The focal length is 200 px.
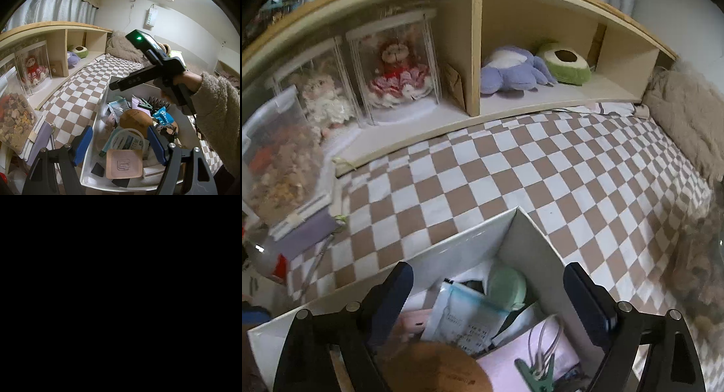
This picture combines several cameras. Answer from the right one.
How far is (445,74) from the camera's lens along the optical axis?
0.355 m

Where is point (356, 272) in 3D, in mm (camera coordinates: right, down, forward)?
(-165, 96, 213)

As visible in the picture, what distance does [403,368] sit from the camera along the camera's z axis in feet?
0.374

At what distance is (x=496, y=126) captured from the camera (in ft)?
1.233

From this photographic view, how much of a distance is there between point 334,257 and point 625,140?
2.091ft

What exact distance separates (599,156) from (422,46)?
404mm

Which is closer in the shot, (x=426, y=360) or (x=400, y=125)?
(x=426, y=360)

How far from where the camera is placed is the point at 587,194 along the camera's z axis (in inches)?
12.21

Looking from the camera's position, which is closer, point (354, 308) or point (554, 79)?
point (354, 308)

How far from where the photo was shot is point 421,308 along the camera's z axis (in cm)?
19.9

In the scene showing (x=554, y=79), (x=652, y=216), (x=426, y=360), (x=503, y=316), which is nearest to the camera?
(x=426, y=360)

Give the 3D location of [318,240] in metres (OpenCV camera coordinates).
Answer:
(-0.253, 0.063, 0.230)

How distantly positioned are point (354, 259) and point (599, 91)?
2.462 feet

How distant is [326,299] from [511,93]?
0.483 m

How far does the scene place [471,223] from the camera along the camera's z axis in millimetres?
264

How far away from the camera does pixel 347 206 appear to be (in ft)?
0.879

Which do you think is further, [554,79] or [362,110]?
[554,79]

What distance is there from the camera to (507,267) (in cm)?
20.8

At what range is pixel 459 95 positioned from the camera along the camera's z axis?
353mm

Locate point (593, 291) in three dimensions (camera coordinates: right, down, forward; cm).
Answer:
(4.9, 4.1, 7.2)

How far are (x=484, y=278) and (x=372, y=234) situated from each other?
161 millimetres

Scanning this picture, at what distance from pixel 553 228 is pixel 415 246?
18.8cm

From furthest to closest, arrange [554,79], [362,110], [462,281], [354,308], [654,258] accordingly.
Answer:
[554,79] → [362,110] → [654,258] → [462,281] → [354,308]
